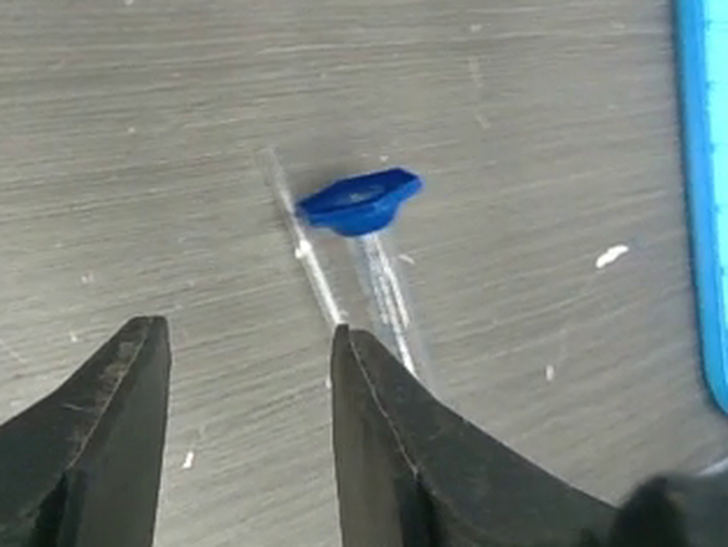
1. I'd like the distance from the camera to pixel column 394, row 268. Report lengths in centimeters. A rough figure will do.
45 centimeters
2. Work out how far pixel column 724, row 157 is from the camera's viewpoint. Report lengths in centimeters. A rough figure will do.
64 centimeters
3. How far is pixel column 136, row 473 from pixel column 724, row 157? Report lengths in centimeters. A rough figure will do.
59 centimeters
4. In this picture, how far from the camera is pixel column 36, row 494? Report lengths in centimeters. A rough figure will do.
8 centimeters
5. Give me the range from the camera to pixel column 94, row 238. Report lengths in centimeters. A rough figure will do.
35 centimeters
6. how far apart pixel column 12, row 450 and pixel column 531, row 415
Report lengths in centimeters. A rough figure will do.
45 centimeters
7. Give me the depth of pixel column 12, row 450. Report lengths in centimeters. A rough figure will do.
9 centimeters
8. Now determine: pixel column 136, row 473 or pixel column 531, row 415, which is farther from the camera?
pixel column 531, row 415
